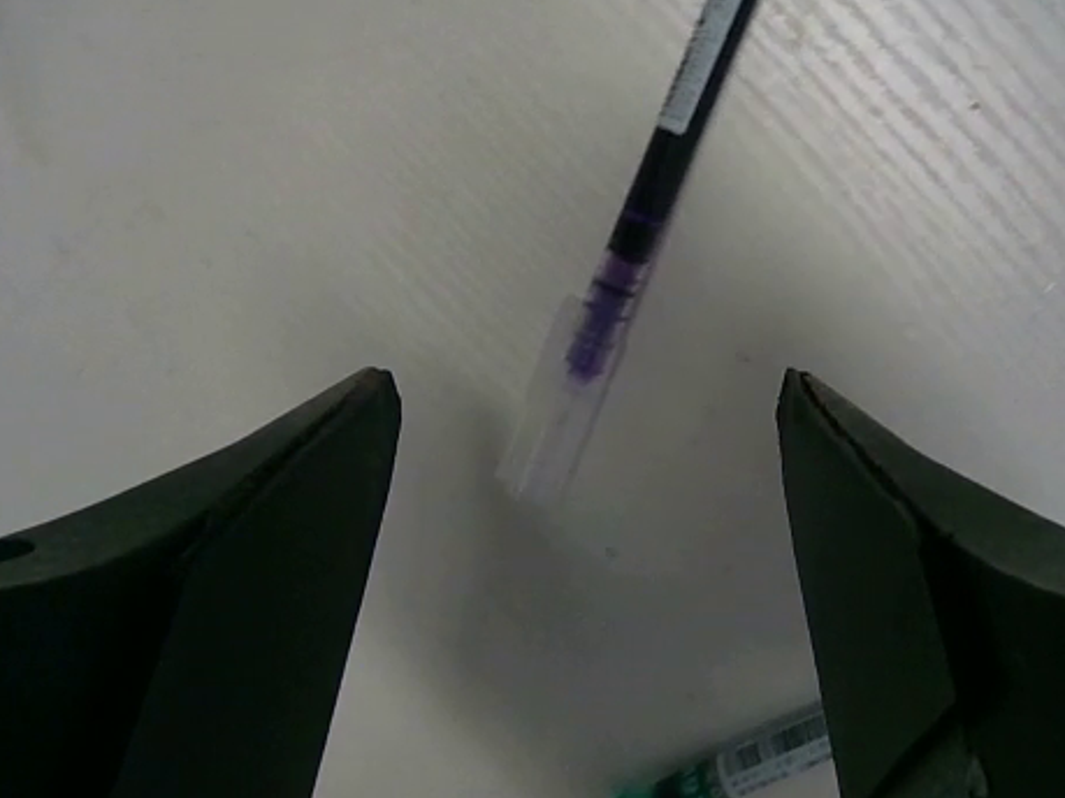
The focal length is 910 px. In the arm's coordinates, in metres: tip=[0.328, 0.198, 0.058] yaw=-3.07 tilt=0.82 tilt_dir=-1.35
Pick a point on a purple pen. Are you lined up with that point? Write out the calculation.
Purple pen: at (585, 346)
Going straight down, the gripper lands at: (627, 354)
Offset right in the picture: about -0.009 m
Offset up in the picture: about 0.002 m
Picture right, in the arm's axes = (cos(yaw), sin(yaw)) = (cos(-3.07), sin(-3.07)) = (-0.997, -0.072)
Picture up, in the arm's axes = (-sin(yaw), cos(yaw)) = (0.072, -0.997)
Move = offset right * picture right + offset up * picture up = -0.009 * (-0.997, -0.072) + 0.002 * (0.072, -0.997) = (0.009, -0.001) m
New position = tip + move = (0.328, 0.198) + (0.009, -0.001) = (0.337, 0.197) m
Length of the move = sqrt(0.009^2 + (-0.001)^2) = 0.009 m
Lined up (within 0.02 m)? 0.009 < 0.02, so yes
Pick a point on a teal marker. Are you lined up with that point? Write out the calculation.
Teal marker: at (787, 748)
Going straight down, the gripper lands at: (627, 354)
Offset right in the picture: about 0.035 m
Offset up in the picture: about -0.084 m
Picture right, in the arm's axes = (cos(yaw), sin(yaw)) = (cos(-3.07), sin(-3.07)) = (-0.997, -0.072)
Picture up, in the arm's axes = (-sin(yaw), cos(yaw)) = (0.072, -0.997)
Move = offset right * picture right + offset up * picture up = 0.035 * (-0.997, -0.072) + (-0.084) * (0.072, -0.997) = (-0.041, 0.081) m
New position = tip + move = (0.328, 0.198) + (-0.041, 0.081) = (0.287, 0.279) m
Length of the move = sqrt((-0.041)^2 + 0.081^2) = 0.091 m
Lined up (within 0.02 m)? 0.091 >= 0.02, so no
